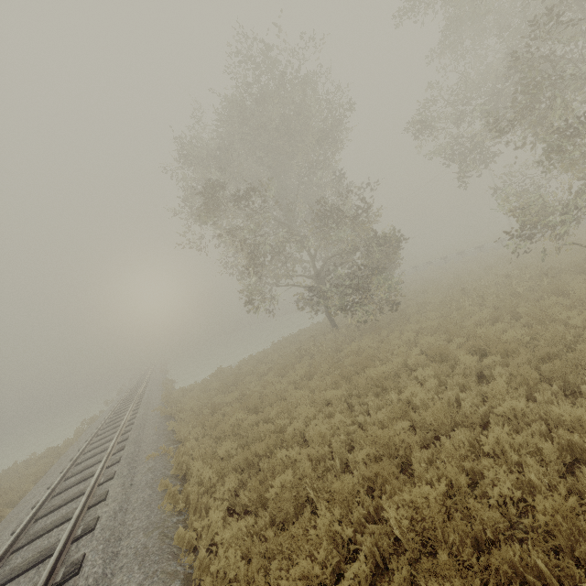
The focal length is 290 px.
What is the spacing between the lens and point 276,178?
19484 millimetres

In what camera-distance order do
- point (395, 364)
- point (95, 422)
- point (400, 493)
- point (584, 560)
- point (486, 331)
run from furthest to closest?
point (95, 422)
point (395, 364)
point (486, 331)
point (400, 493)
point (584, 560)

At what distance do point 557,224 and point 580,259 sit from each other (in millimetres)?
3866

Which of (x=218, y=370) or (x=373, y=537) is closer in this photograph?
(x=373, y=537)

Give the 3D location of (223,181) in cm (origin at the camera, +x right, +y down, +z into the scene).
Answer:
(-342, -550, 1449)

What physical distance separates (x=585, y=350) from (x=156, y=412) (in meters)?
18.3

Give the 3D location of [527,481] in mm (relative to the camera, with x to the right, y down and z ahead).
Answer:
(3231, 2589, 4031)

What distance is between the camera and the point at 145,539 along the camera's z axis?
18.5ft

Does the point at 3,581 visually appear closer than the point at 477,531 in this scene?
No

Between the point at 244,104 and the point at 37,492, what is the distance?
18638mm

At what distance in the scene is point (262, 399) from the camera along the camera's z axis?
12.4 metres

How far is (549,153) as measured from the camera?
9320 mm

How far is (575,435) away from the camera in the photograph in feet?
13.8

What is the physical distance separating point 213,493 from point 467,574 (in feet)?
18.5

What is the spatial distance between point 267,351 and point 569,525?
69.4ft

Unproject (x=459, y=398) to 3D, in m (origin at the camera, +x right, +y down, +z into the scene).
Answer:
(3.89, 2.48, 6.86)

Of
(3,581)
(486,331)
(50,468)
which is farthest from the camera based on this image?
(50,468)

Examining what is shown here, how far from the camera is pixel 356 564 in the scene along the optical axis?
3633 mm

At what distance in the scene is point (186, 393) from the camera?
62.5 feet

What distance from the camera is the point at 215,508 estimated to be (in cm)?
594
